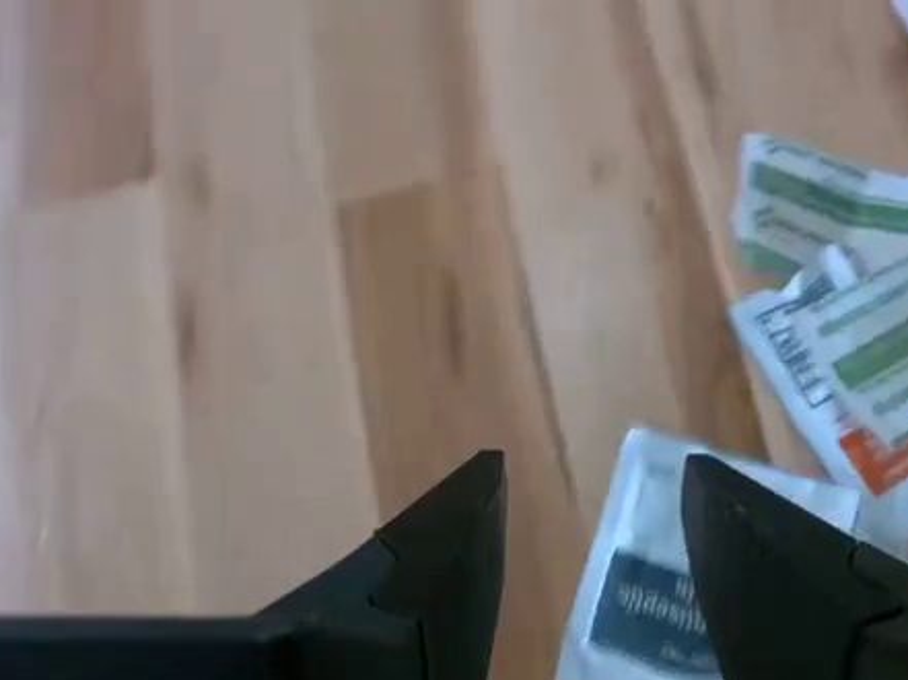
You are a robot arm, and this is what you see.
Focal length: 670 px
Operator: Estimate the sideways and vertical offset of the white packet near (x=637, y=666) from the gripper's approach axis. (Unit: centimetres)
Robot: 0.8 cm to the right, 4.8 cm down
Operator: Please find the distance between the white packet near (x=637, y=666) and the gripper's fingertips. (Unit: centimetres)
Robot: approx. 5.0 cm
